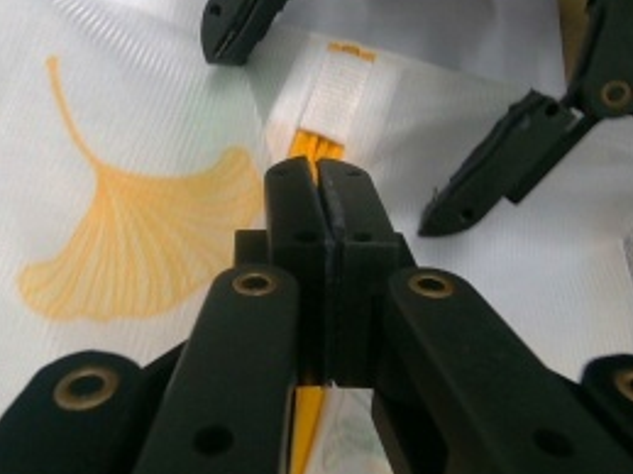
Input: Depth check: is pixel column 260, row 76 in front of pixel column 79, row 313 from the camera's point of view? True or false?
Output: false
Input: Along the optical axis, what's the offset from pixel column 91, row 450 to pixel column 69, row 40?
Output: around 3.2 inches
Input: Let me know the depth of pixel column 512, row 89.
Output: around 5.8 inches
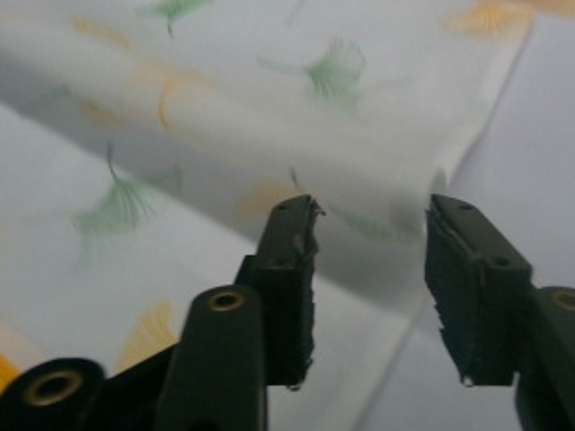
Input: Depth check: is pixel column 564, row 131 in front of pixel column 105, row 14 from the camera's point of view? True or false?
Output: true
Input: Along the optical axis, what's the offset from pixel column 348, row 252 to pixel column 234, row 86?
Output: around 3.1 inches
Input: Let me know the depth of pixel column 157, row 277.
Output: around 8.1 inches
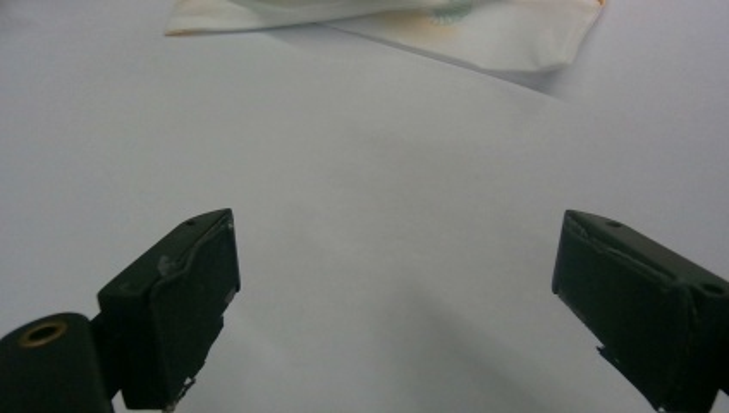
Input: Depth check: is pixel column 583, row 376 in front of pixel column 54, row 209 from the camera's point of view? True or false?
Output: true
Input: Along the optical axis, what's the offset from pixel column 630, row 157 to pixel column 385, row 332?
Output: around -1.5 inches
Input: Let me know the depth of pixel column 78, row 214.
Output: around 7.1 inches
